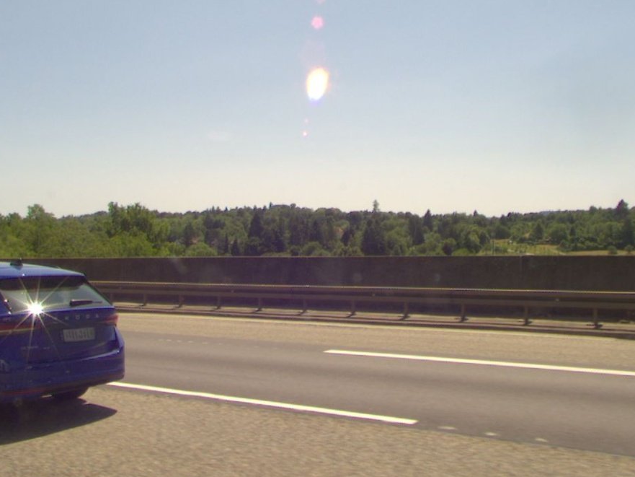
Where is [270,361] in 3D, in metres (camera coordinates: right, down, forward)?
(-0.69, 1.73, 10.29)

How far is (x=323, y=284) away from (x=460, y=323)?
439 cm

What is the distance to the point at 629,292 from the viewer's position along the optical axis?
1471 cm

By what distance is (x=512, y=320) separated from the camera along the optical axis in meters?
15.1

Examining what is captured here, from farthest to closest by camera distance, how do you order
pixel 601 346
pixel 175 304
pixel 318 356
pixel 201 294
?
pixel 175 304
pixel 201 294
pixel 601 346
pixel 318 356

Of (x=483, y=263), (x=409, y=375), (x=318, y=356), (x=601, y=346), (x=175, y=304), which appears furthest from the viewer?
(x=175, y=304)

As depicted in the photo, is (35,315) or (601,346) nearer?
(35,315)

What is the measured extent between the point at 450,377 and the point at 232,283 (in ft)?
37.2

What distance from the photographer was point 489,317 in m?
15.6

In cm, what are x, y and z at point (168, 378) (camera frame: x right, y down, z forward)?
(-189, 170, 885)

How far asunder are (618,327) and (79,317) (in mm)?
11215

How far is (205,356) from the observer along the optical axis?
1078 centimetres

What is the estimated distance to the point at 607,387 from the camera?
8.34 m

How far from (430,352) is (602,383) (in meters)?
3.25

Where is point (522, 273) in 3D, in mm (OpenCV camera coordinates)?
(4474, 752, 15734)

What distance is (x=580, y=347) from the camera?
12.1 metres

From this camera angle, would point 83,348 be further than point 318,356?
No

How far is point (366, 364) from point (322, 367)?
2.56 ft

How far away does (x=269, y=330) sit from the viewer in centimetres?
1477

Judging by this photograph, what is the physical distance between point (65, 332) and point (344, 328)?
9454 millimetres

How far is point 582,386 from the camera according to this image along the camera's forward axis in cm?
843

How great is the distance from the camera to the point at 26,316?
5.87 m
